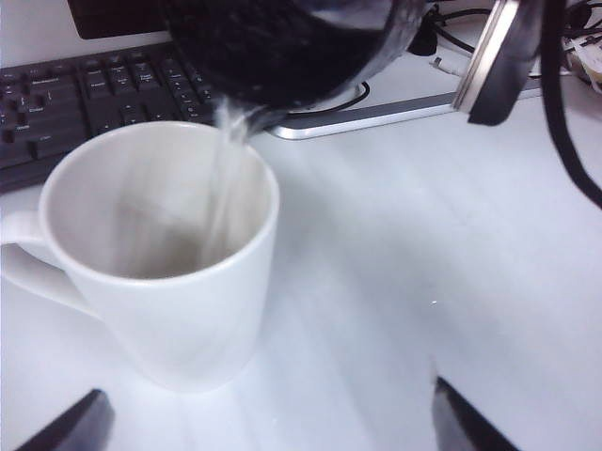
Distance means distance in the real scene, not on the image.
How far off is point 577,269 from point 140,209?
0.30 metres

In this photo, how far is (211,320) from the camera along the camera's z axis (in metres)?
0.17

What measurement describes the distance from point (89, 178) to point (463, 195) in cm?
27.6

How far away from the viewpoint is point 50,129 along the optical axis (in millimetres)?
306

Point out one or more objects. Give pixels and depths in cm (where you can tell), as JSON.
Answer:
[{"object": "keyboard", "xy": [56, 104], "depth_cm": 32.2}, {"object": "white cup", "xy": [170, 283], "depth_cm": 13.6}, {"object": "black cup", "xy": [283, 48]}]

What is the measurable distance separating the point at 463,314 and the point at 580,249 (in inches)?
4.77

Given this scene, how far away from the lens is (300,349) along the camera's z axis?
0.25 m

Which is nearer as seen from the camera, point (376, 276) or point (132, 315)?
point (132, 315)

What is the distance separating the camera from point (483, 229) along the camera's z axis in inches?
12.88

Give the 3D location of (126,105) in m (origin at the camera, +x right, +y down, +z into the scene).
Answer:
(-0.140, -0.093, 0.329)

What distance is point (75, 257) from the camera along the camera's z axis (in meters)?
0.14

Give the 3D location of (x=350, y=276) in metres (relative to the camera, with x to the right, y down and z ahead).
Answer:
(0.028, 0.034, 0.289)

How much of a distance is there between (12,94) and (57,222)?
24.2cm

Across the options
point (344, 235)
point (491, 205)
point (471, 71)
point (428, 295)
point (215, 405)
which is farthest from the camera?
point (491, 205)

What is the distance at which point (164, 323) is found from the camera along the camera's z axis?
0.16 metres

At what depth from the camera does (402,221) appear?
0.32 meters

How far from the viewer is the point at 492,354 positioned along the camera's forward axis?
0.26 m

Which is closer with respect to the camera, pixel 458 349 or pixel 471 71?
pixel 471 71
